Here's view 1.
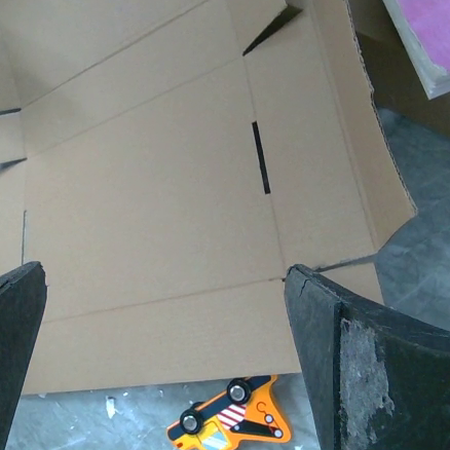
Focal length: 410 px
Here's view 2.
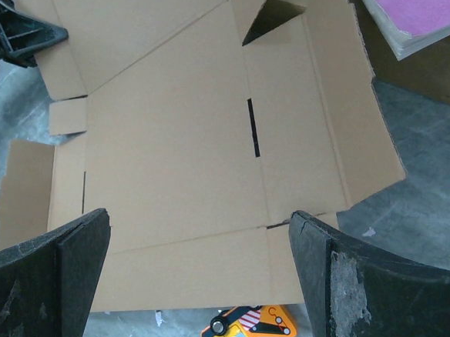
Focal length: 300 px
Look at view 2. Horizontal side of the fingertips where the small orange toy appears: right
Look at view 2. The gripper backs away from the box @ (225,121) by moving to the left.
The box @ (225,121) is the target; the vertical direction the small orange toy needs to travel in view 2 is up.
